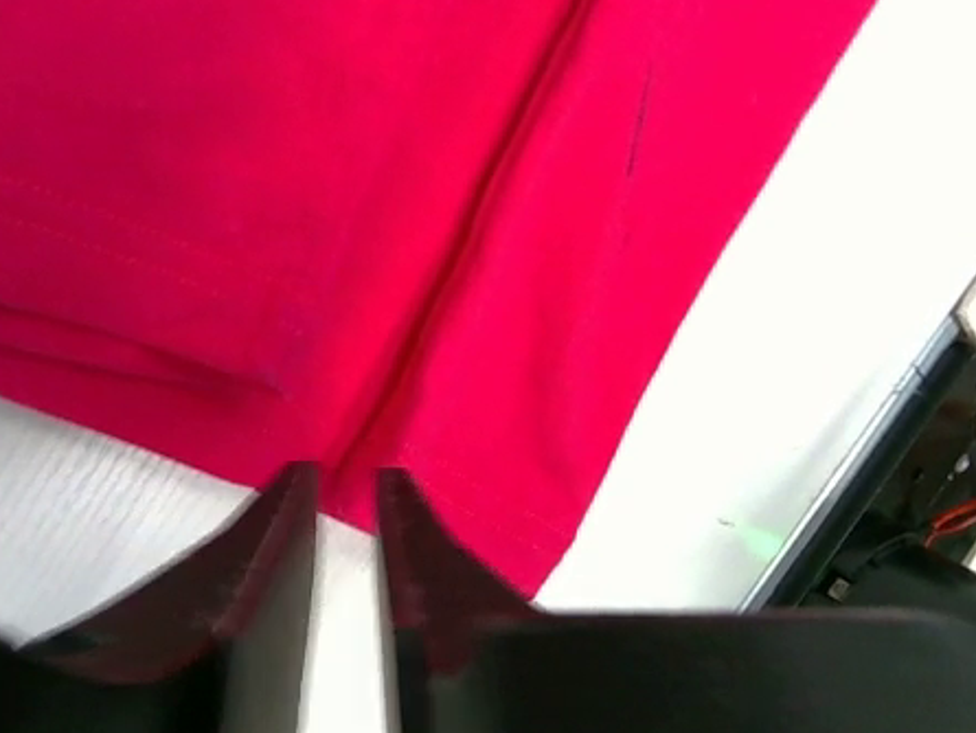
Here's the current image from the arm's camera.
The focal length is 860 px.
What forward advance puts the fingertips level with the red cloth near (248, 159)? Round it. 6 cm.
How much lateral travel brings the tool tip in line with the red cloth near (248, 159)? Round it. Left: 2 cm.
